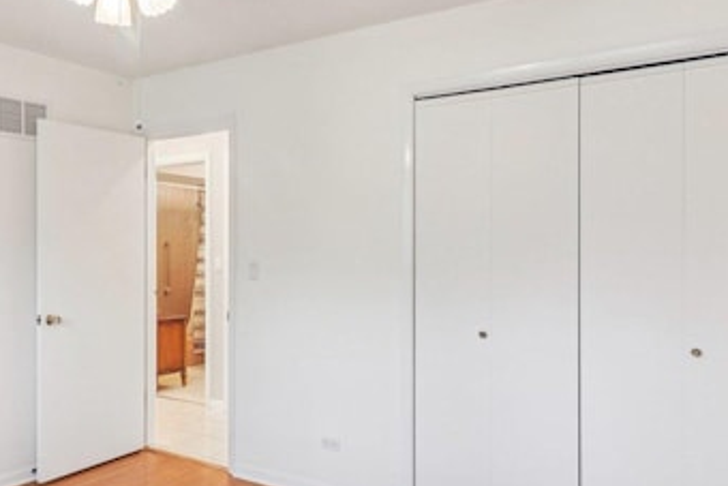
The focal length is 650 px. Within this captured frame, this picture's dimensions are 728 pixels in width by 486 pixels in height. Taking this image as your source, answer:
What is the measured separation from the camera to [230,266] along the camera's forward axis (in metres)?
3.78

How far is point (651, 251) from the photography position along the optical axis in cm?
265

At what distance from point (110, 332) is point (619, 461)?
2914 millimetres

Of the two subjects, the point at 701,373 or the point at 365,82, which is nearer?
the point at 701,373

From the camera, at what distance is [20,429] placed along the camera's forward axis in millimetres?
3545

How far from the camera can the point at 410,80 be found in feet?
10.5

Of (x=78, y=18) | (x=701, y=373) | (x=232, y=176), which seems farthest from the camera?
(x=232, y=176)

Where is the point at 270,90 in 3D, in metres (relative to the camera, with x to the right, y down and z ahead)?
(-0.53, -0.85, 3.63)

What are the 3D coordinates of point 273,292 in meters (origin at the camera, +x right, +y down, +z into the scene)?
(-0.52, 0.28, 3.62)

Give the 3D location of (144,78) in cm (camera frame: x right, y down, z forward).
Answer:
(-144, -108, 418)

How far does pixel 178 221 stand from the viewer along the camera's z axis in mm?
6590

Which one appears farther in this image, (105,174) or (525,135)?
(105,174)

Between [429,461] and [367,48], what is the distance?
2081mm

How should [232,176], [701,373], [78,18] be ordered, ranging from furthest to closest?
[232,176] > [78,18] > [701,373]

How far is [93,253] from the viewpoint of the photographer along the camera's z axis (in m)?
3.83

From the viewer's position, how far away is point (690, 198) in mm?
2578

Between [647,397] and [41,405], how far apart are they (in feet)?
10.1

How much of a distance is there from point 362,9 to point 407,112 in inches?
20.6

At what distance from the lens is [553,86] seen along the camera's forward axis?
2876 mm

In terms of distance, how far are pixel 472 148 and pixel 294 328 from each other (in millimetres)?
1355

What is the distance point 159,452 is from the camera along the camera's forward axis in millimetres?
4121

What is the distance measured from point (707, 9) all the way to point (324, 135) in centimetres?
178
